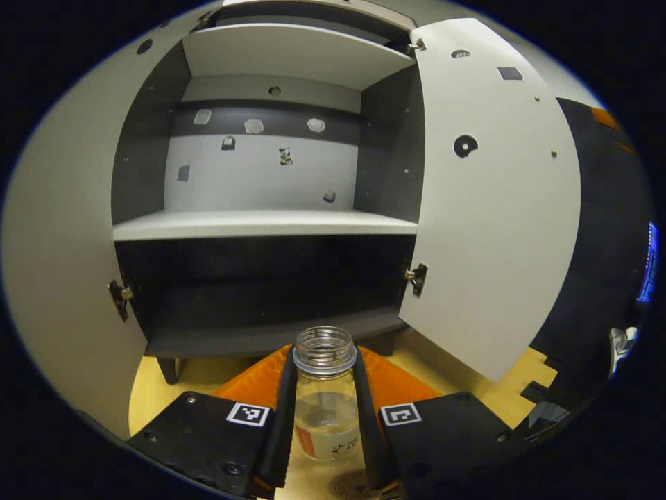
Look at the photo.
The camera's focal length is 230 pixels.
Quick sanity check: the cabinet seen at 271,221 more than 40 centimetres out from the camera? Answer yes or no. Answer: no
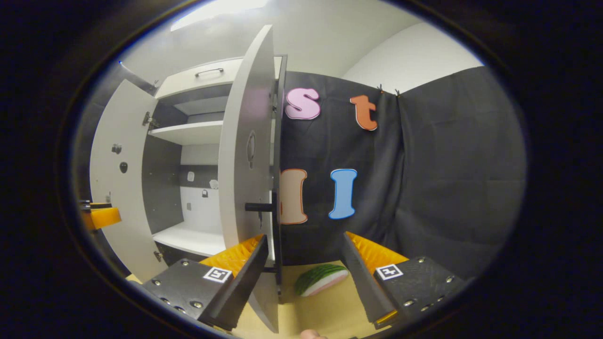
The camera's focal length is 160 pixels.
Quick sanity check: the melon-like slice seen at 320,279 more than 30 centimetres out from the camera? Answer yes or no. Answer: yes
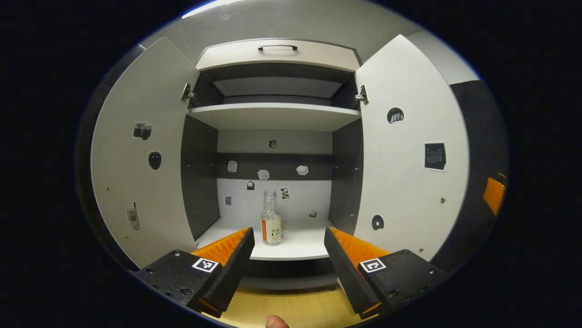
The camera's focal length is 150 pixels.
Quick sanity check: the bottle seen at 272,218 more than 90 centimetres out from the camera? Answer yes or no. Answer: no
